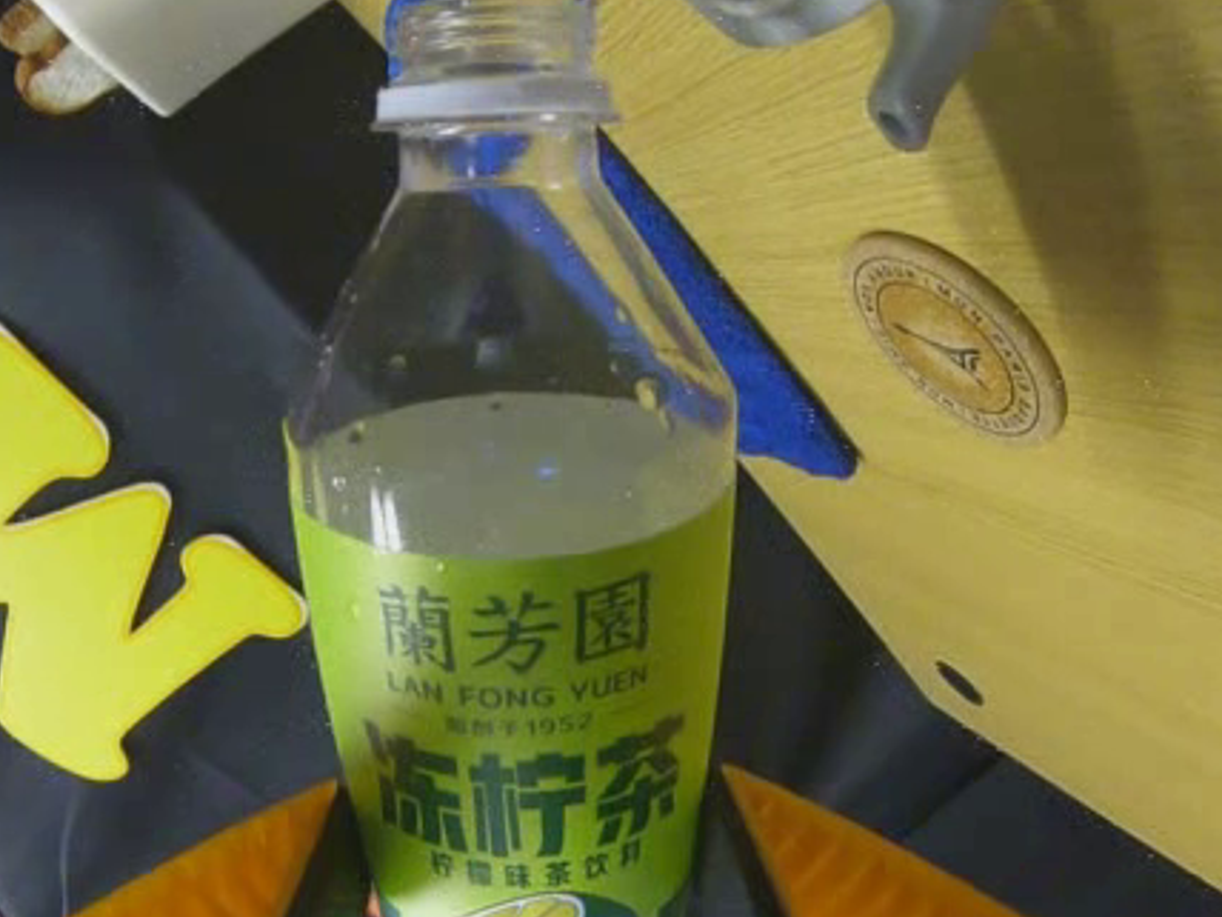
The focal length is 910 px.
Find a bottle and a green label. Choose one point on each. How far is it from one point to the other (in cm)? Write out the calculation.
Bottle: pixel (509, 418), depth ≈ 9.3 cm
Green label: pixel (523, 669), depth ≈ 9.5 cm
Offset across the image ≈ 3.1 cm
Depth offset = 9.5 - 9.3 = 0.2 cm
Distance = √(offset across the image² + depth offset²) = √(3.1² + 0.2²) = 3.1 cm
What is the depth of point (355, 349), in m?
0.101
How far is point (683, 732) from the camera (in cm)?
10.8
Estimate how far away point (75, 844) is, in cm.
65.9
